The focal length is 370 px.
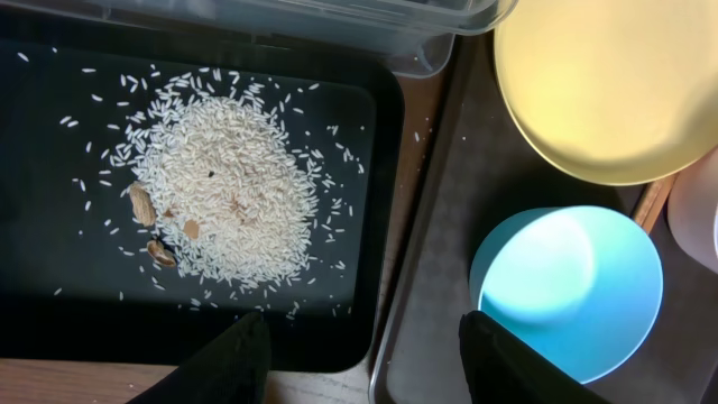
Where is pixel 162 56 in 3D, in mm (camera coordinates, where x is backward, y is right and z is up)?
(-214, -119, 87)

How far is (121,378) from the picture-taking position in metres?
0.257

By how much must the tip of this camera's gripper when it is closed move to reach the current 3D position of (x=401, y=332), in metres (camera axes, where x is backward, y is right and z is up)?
(-0.172, 0.029, -0.062)

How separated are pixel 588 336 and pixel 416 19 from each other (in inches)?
9.71

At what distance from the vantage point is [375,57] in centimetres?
22.2

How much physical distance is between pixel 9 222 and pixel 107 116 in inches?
3.71

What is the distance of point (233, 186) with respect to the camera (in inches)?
9.02

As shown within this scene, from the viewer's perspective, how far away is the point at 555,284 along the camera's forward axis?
0.875ft

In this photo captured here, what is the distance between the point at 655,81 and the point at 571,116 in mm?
62

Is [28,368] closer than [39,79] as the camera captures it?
No

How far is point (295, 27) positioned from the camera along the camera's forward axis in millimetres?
204

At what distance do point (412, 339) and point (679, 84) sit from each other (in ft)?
0.835

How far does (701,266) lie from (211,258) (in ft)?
1.200

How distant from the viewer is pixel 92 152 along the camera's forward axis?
0.734 feet

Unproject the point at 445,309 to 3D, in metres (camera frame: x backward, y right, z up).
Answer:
(-0.266, 0.061, -0.078)

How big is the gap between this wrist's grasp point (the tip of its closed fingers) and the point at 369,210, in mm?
153

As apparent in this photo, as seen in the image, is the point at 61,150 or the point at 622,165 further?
the point at 622,165

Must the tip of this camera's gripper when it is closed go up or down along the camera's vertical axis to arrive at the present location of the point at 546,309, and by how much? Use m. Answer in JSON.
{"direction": "down", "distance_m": 0.046}

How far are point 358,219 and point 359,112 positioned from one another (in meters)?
0.070

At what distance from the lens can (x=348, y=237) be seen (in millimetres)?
249

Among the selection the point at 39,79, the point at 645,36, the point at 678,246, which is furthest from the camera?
the point at 678,246

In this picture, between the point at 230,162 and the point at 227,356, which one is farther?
the point at 230,162

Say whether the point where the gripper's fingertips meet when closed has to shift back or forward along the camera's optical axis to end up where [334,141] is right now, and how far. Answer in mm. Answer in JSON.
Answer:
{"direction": "forward", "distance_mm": 140}

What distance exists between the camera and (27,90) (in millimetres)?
214

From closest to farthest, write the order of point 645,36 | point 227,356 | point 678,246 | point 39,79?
1. point 227,356
2. point 39,79
3. point 645,36
4. point 678,246

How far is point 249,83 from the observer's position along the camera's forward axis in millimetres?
224

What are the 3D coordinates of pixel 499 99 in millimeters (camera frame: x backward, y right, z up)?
(-238, 90, 68)
